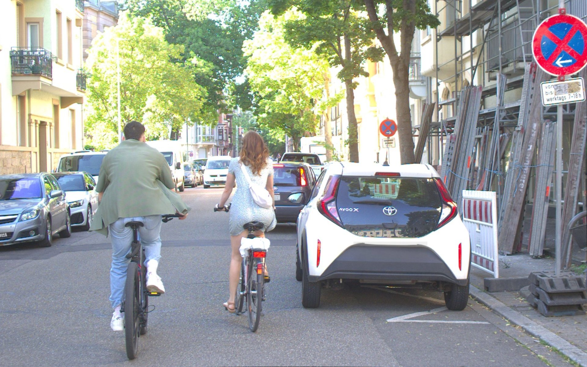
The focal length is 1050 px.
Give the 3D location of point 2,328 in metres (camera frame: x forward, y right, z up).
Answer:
(10.18, -2.81, -1.44)

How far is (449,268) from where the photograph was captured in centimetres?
1046

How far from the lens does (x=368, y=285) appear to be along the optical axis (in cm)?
1044

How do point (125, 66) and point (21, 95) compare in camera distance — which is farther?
point (125, 66)

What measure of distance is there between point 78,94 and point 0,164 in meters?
10.4

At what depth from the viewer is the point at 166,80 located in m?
67.0

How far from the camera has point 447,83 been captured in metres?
37.9

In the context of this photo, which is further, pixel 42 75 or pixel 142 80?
pixel 142 80

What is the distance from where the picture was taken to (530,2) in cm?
2425

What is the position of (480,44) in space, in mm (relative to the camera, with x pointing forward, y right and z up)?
(31513, 5675, 4039)

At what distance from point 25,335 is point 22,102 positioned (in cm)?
2778

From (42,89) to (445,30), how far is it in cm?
1469

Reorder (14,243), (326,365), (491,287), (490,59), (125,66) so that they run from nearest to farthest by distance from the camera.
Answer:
(326,365), (491,287), (14,243), (490,59), (125,66)

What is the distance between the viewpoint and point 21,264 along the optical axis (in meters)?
17.0

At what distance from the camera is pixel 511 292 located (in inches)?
468

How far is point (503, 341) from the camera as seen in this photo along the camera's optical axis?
9329mm

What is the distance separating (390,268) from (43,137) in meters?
30.7

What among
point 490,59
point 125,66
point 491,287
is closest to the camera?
point 491,287

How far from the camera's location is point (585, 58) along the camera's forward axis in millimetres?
9944

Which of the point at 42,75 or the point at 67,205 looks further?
the point at 42,75

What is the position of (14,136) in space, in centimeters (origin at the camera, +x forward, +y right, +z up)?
(3528, -932, 143)

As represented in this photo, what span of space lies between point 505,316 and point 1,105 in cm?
2672

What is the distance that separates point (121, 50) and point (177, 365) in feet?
199
